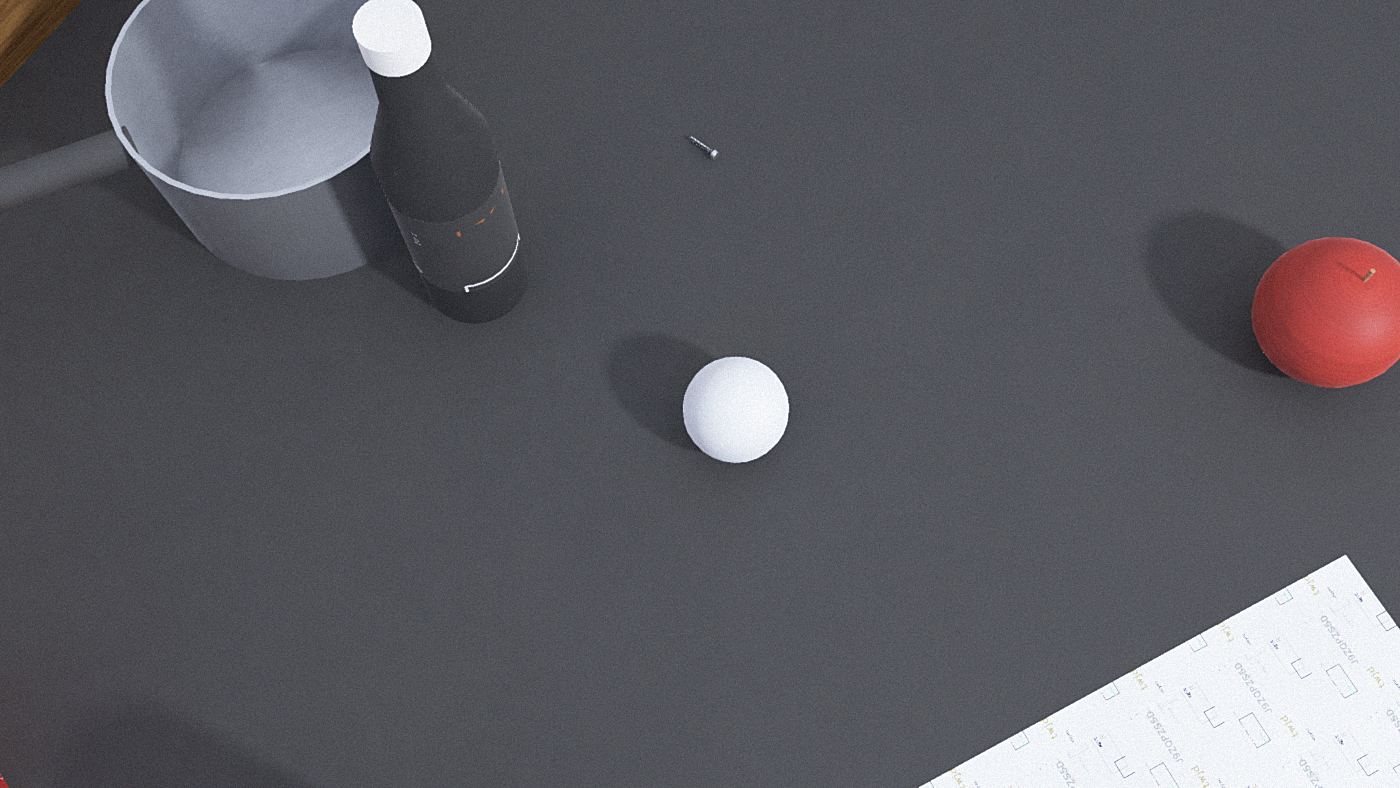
Which is further into the scene, the ball at pixel (735, 409) or the pot at pixel (240, 133)?
the pot
Which is further into the scene, the surface at (706, 146) or the surface at (1285, 612)?
the surface at (706, 146)
What's the 3D distance the surface at (261, 744) to the ball at pixel (735, 409)?
roughly 295 millimetres
Can you estimate how far the pot at pixel (240, 133) is from the bottle at pixel (439, 171)?
roughly 249 millimetres
How far away from the viewer does the bottle at pixel (439, 171) sit?
roughly 630 millimetres
how far the surface at (547, 638) from the surface at (706, 146)
roughly 314 millimetres
How far into the scene is the surface at (547, 638), counting from the camera?
roughly 696 millimetres
